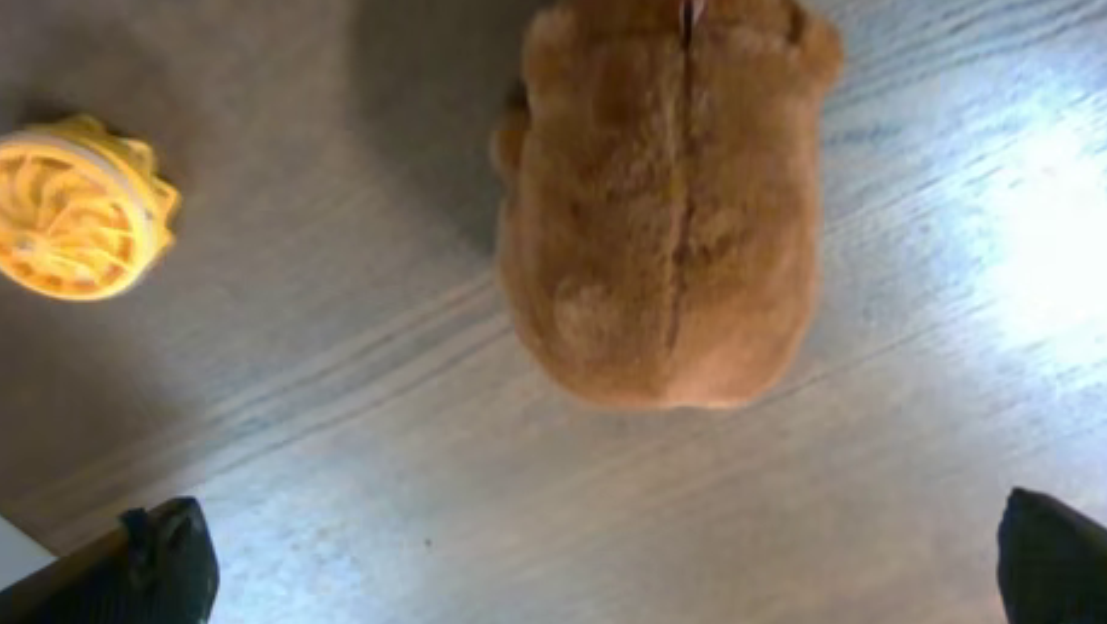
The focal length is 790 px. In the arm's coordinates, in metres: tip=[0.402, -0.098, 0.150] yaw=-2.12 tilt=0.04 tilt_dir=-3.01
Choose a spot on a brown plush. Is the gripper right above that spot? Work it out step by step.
Brown plush: pixel (653, 151)
Spot straight below the gripper: (578, 253)
Offset right in the picture ≈ 0.015 m
Offset up in the picture ≈ 0.021 m
Picture right, in the arm's axes = (cos(yaw), sin(yaw)) = (cos(-2.12), sin(-2.12)) = (-0.522, -0.853)
Picture up, in the arm's axes = (-sin(yaw), cos(yaw)) = (0.853, -0.522)
Move = offset right * picture right + offset up * picture up = 0.015 * (-0.522, -0.853) + 0.021 * (0.853, -0.522) = (0.010, -0.024) m
New position = tip + move = (0.402, -0.098) + (0.010, -0.024) = (0.412, -0.122) m
Length of the move = sqrt(0.010^2 + (-0.024)^2) = 0.026 m
Lined up (within 0.02 m)? 0.026 >= 0.02, so no
